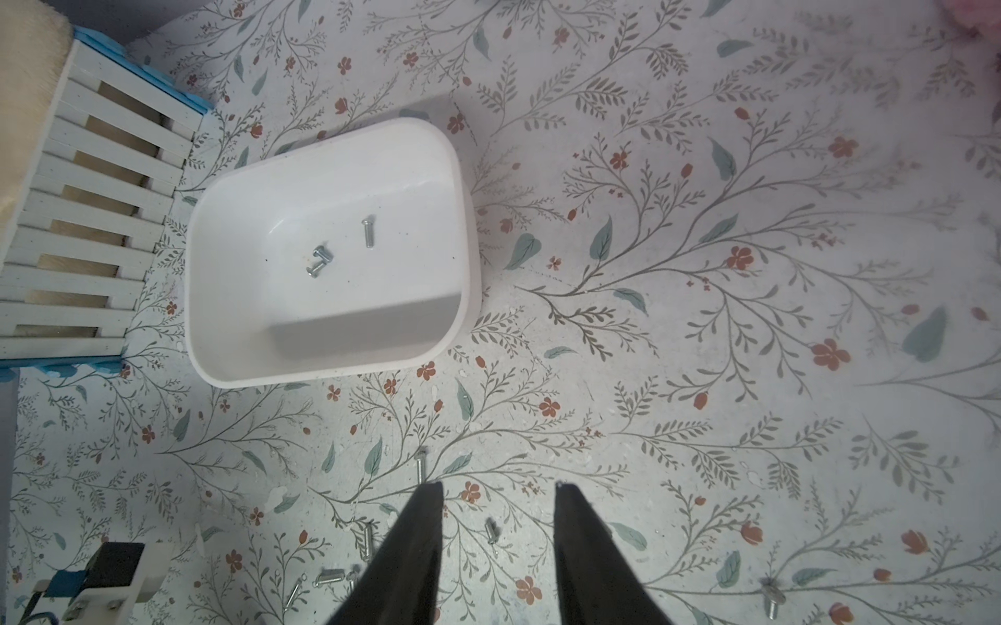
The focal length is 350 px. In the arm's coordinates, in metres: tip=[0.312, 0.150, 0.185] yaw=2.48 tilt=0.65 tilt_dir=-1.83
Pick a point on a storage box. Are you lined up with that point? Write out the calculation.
Storage box: pixel (466, 227)
Where the gripper would land, going straight down: (565, 411)
Error right in the image ≈ -0.053 m
Error up in the image ≈ 0.114 m
Image right, in the arm's axes = (cos(yaw), sin(yaw)) = (cos(2.48), sin(2.48)) = (-0.789, 0.614)
Image up, in the arm's axes = (-sin(yaw), cos(yaw)) = (-0.614, -0.789)
Move = error right × image right + error up × image up = -0.053 × (-0.789, 0.614) + 0.114 × (-0.614, -0.789) = (-0.028, -0.122) m
Goal = tip + move = (0.312, 0.150) + (-0.028, -0.122) = (0.284, 0.028) m
Length of the move = √((-0.028)² + (-0.122)²) = 0.125 m
Lined up (within 0.02 m)? 0.125 ≥ 0.02, so no
